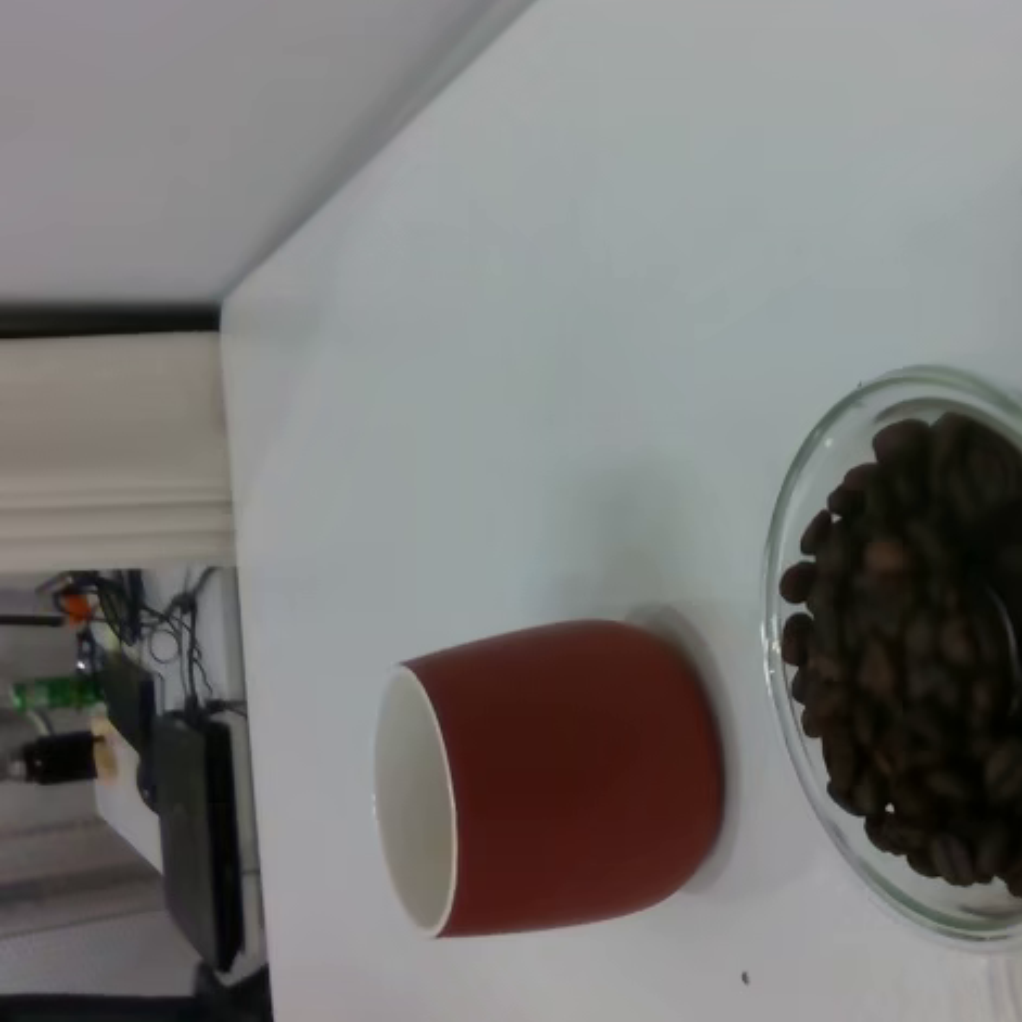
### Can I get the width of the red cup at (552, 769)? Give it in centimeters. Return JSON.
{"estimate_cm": 11.1}

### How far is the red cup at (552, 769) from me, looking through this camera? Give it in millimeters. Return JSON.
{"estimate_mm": 371}

